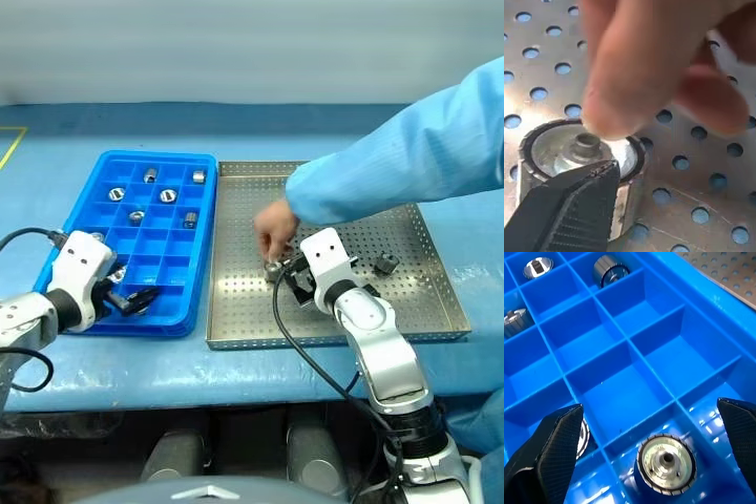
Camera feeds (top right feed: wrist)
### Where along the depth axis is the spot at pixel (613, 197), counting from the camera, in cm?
10.2 cm

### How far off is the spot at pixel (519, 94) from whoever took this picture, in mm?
191 mm

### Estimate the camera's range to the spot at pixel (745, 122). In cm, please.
15.2 cm

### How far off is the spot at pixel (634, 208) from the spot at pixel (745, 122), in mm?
47 mm

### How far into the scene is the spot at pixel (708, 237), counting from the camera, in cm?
15.8 cm

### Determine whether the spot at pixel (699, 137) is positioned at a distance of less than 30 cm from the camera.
yes

